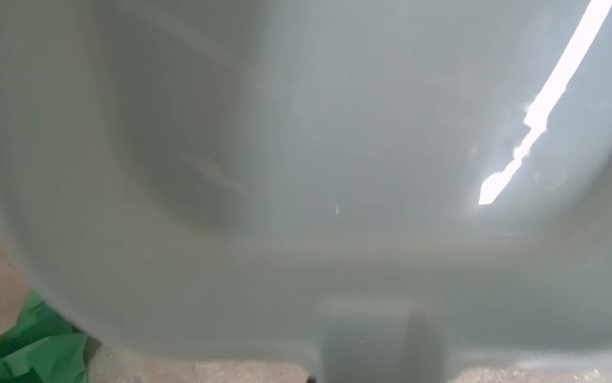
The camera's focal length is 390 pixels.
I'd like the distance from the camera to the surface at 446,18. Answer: About 7.1 cm.
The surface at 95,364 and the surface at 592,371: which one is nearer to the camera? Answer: The surface at 592,371.
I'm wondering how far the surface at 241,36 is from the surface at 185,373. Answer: About 12.6 cm.
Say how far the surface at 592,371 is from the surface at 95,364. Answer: About 18.1 cm.
